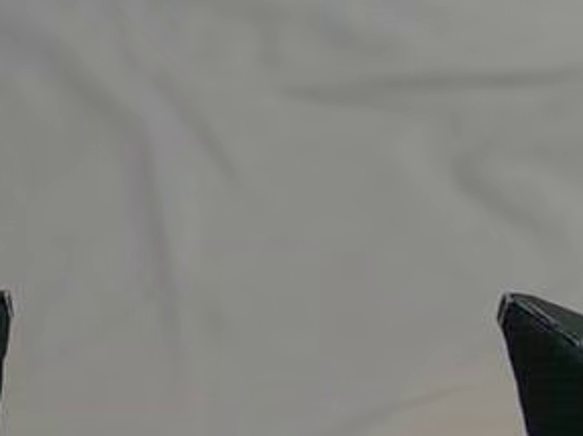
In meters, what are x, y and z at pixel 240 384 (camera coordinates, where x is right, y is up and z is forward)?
(-0.027, -0.084, 0.417)

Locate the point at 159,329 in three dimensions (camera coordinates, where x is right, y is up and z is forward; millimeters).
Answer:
(-74, -61, 448)

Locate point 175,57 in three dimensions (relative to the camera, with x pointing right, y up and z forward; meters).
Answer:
(-0.081, 0.112, 0.562)

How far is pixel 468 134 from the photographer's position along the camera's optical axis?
1.525ft

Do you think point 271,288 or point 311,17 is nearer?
point 271,288

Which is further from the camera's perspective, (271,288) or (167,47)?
(167,47)

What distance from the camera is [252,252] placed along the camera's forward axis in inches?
18.07

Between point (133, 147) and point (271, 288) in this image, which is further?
point (133, 147)

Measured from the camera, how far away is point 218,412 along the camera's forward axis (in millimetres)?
412

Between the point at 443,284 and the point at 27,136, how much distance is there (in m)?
0.31

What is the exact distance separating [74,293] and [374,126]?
0.20m

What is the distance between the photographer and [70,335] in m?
0.46

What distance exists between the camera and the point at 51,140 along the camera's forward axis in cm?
55.2

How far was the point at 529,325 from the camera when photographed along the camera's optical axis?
0.11 metres

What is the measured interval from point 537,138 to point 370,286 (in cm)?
12.1

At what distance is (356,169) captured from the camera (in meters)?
0.47

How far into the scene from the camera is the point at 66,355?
1.492ft

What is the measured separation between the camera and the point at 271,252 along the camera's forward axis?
456mm

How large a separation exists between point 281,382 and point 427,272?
93 mm

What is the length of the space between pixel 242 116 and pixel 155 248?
103mm

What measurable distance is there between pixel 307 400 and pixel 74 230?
194 millimetres
